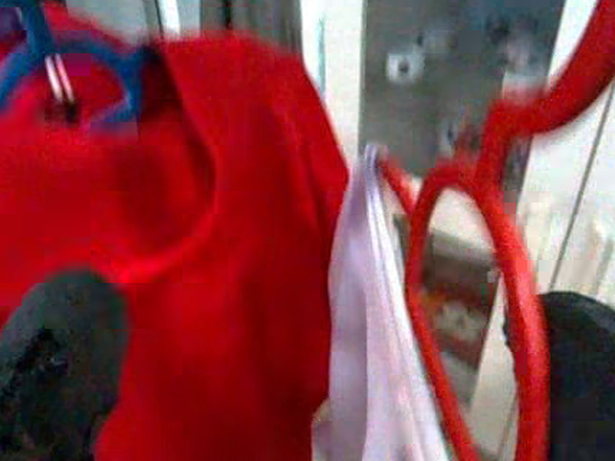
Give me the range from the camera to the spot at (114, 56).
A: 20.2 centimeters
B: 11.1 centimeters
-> A: 20.2 centimeters
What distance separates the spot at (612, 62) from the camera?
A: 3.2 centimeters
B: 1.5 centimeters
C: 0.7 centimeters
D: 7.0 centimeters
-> D: 7.0 centimeters
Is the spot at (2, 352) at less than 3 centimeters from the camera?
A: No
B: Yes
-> A: No
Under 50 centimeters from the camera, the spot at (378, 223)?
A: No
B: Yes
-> B: Yes
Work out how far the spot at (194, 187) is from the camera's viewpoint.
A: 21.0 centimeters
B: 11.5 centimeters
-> A: 21.0 centimeters
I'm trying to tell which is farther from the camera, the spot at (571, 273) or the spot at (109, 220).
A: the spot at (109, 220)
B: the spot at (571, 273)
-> B: the spot at (571, 273)
